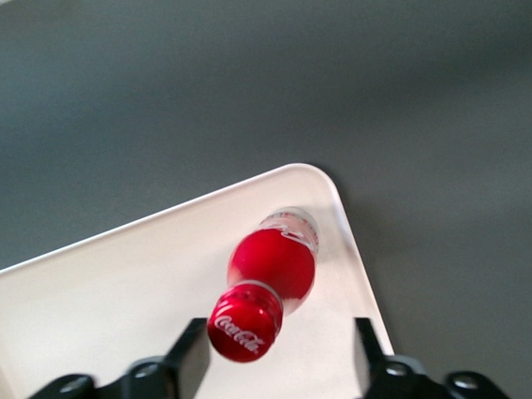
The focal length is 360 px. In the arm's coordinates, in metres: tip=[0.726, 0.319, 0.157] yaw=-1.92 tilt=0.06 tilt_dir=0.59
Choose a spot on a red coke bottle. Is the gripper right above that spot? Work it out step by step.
Red coke bottle: at (274, 262)
Going straight down, the gripper lands at: (276, 333)
Gap right in the image ≈ -0.004 m
Gap up in the image ≈ 0.024 m
Image right, in the arm's axes = (cos(yaw), sin(yaw)) = (cos(-1.92), sin(-1.92)) = (-0.342, -0.940)
Image up, in the arm's axes = (-sin(yaw), cos(yaw)) = (0.940, -0.342)
Move = gap right * image right + gap up * image up = -0.004 * (-0.342, -0.940) + 0.024 * (0.940, -0.342) = (0.024, -0.004) m
Goal = tip + move = (0.726, 0.319) + (0.024, -0.004) = (0.750, 0.315) m
Distance to move = sqrt(0.024^2 + (-0.004)^2) = 0.024 m
Lined up (within 0.02 m)? 0.024 >= 0.02, so no
